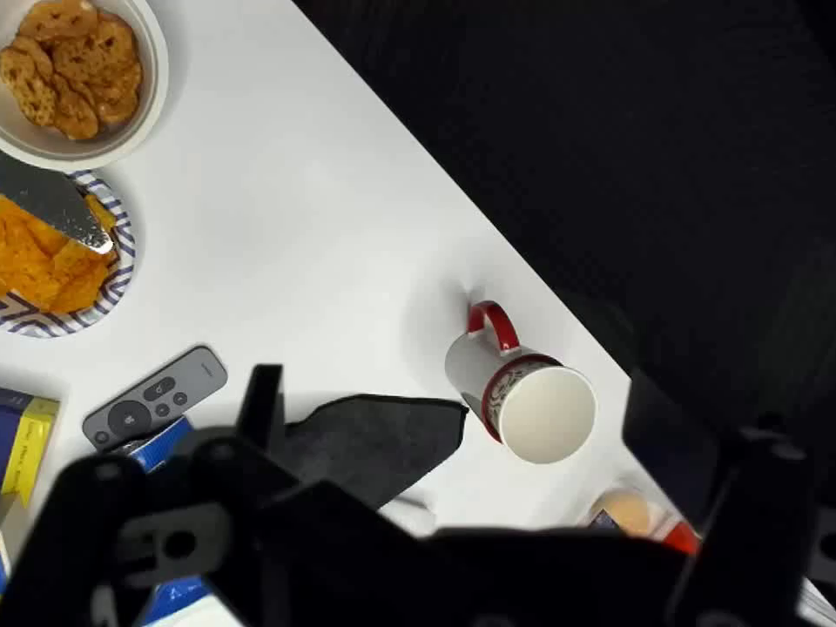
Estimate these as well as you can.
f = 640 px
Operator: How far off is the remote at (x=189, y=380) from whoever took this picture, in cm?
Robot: Approximately 60.2 centimetres
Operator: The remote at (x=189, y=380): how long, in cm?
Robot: Approximately 14.1 centimetres
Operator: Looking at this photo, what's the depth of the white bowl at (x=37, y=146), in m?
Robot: Approximately 0.490 metres
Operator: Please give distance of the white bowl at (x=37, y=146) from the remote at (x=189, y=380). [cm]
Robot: Approximately 23.9 centimetres
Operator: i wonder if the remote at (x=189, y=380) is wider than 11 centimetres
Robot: No
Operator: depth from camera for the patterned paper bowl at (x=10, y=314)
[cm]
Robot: Approximately 53.7 centimetres
